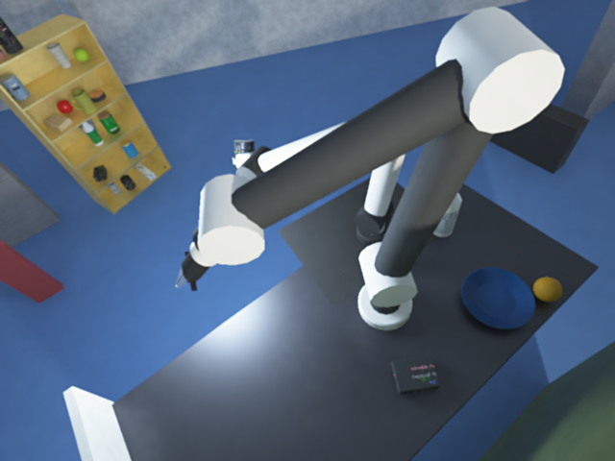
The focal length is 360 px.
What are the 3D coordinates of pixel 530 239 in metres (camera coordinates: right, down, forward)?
(0.639, 0.026, 1.025)

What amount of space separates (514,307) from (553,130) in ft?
5.015

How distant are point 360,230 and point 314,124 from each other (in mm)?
1819

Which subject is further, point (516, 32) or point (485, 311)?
point (485, 311)

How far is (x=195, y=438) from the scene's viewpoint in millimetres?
836

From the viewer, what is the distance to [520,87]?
1.347ft

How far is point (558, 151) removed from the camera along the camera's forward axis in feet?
6.577

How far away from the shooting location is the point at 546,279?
0.895m

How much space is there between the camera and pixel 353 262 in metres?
1.060

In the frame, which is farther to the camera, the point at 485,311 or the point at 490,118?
the point at 485,311

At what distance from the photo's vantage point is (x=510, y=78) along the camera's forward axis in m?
0.399

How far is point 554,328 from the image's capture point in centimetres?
159.5

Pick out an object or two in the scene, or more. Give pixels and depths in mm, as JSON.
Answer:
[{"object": "plate", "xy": [498, 298], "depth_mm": 932}]

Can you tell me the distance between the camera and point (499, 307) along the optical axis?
36.08 inches

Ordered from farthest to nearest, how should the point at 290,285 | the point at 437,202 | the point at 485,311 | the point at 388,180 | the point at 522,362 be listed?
the point at 522,362 > the point at 290,285 > the point at 485,311 > the point at 388,180 > the point at 437,202

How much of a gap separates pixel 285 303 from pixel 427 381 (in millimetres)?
409

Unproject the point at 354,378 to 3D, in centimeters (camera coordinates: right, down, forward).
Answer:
(11.3, 35.9, 86.6)

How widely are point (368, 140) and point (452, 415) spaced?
25.96 inches
